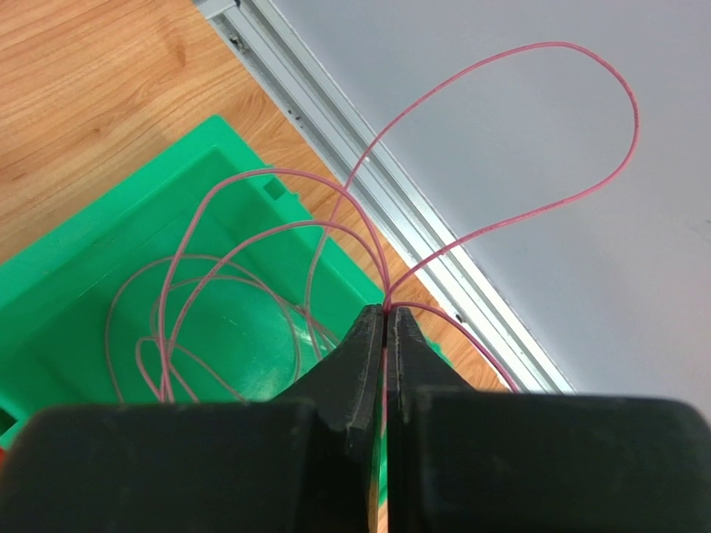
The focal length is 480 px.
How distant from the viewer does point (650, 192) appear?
219 millimetres

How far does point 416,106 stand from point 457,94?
3.7cm

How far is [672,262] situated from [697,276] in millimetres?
13

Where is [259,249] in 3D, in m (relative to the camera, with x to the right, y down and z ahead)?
(-0.048, -0.008, 0.246)

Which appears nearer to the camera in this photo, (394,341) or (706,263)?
(394,341)

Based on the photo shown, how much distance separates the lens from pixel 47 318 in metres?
0.21

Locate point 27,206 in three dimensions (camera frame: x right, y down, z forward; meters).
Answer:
(-0.148, -0.027, 0.222)

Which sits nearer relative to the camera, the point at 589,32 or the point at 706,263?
the point at 589,32

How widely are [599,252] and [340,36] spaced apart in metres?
0.21

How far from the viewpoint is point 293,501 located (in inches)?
1.35

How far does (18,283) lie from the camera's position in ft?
0.49

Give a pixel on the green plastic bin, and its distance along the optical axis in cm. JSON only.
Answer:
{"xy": [49, 289], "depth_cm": 16.8}

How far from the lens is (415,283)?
290mm

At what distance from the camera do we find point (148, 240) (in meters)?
0.23

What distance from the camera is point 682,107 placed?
0.18 meters

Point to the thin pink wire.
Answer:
[554,46]

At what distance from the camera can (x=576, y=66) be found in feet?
0.68

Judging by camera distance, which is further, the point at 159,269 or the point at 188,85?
the point at 188,85

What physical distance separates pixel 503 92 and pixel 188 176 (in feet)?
0.54
